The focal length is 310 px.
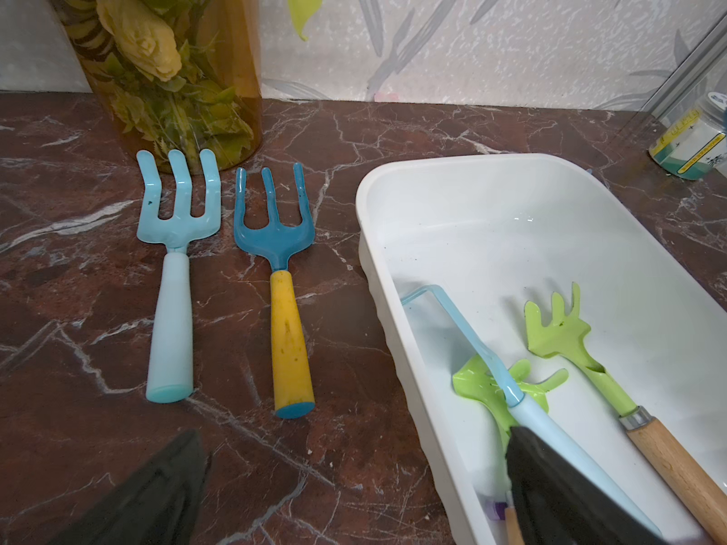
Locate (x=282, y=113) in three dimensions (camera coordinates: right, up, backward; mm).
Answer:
(-103, 189, -383)

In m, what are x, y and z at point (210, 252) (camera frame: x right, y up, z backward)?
(-0.132, 0.016, -0.258)

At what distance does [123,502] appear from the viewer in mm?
65

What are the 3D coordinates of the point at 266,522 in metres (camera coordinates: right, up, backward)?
(-0.056, -0.133, -0.173)

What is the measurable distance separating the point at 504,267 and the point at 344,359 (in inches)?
7.29

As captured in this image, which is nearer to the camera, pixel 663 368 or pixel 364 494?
pixel 364 494

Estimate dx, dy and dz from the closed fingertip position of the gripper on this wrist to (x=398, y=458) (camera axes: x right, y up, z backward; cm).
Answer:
(2.6, -6.6, -10.9)

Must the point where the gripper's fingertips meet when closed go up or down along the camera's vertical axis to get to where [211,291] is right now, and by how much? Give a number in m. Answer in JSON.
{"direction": "up", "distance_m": 0.036}

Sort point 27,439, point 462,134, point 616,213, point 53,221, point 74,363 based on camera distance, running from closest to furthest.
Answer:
point 27,439 < point 74,363 < point 53,221 < point 616,213 < point 462,134

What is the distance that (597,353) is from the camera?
27.9 centimetres

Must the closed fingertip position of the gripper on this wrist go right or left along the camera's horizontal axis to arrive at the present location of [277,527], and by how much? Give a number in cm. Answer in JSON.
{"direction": "left", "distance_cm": 4.6}

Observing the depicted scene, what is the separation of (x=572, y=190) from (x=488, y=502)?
0.272 m

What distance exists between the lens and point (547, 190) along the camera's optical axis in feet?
1.047

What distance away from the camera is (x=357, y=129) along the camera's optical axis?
395 millimetres

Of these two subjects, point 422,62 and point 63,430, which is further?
point 422,62

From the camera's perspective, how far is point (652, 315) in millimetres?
266

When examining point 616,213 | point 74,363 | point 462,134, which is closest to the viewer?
point 74,363

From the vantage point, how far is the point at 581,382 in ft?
0.850

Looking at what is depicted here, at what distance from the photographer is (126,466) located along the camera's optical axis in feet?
0.569

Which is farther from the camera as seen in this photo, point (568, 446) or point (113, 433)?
point (568, 446)

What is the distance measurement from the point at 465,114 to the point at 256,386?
0.457 meters

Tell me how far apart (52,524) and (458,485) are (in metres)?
0.209

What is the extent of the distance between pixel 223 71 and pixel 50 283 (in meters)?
0.212

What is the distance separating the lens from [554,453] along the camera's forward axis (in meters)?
0.082

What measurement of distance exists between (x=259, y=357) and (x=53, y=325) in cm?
14.1

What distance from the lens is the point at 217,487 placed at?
0.177 m

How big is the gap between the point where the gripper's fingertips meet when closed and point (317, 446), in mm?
120
